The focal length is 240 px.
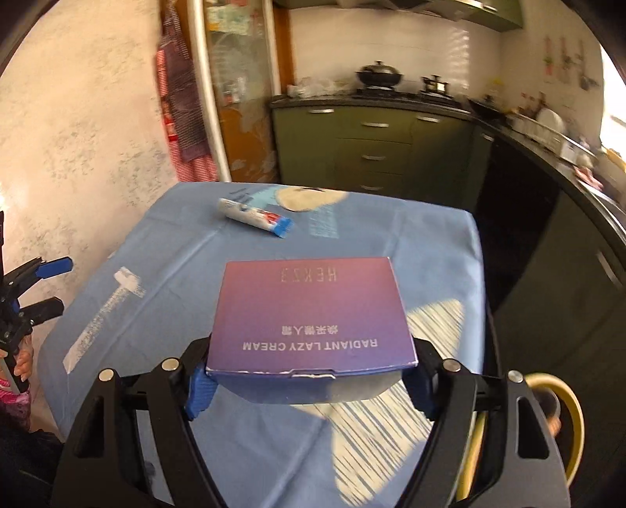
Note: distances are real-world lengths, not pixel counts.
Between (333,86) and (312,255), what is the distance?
160.3 cm

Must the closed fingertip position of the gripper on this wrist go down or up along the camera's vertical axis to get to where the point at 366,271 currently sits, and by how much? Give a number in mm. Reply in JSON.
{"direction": "up", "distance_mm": 30}

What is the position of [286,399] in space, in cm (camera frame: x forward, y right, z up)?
(10.2, -1.2, -7.0)

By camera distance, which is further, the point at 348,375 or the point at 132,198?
the point at 132,198

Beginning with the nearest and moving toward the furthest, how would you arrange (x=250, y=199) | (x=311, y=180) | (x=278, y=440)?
(x=278, y=440) → (x=250, y=199) → (x=311, y=180)

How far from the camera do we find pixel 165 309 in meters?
0.263

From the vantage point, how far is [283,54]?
1.281 meters

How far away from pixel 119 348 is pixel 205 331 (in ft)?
0.440

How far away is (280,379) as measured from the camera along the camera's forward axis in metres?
0.076

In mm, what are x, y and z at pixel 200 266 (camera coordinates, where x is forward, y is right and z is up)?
(318, -156, -14)

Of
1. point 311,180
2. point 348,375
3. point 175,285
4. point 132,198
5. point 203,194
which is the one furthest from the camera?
point 311,180

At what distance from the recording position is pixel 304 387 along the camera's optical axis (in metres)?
0.084

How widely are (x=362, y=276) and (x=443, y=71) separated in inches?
78.35

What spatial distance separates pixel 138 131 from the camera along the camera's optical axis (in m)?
0.749

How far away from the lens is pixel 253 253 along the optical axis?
1.076ft

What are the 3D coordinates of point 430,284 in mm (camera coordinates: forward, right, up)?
(260, 142, -34)

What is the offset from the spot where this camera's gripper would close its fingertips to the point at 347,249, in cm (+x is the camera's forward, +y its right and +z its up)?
(18.9, 4.7, 4.6)

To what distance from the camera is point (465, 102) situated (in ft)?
3.636

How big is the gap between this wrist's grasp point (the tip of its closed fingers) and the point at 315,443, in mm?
116

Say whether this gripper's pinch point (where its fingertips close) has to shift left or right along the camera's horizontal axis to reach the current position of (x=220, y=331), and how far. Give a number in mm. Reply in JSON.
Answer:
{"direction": "left", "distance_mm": 37}

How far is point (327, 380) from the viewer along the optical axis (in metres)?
0.077

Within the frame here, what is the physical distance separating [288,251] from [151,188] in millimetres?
985

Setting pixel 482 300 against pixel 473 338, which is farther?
pixel 482 300

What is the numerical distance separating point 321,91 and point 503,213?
137.0 centimetres

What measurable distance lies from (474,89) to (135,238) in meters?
2.151

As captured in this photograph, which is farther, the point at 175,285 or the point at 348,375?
the point at 175,285

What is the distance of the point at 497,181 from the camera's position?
84.0 centimetres
